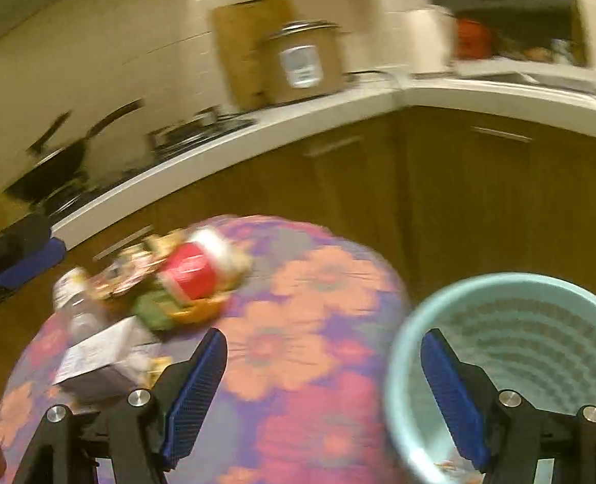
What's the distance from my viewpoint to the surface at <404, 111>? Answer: roughly 28.3 in
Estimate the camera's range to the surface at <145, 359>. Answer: roughly 9.3 in
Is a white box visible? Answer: yes
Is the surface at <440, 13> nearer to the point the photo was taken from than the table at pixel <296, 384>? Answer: no
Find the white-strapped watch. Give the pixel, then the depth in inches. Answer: not found
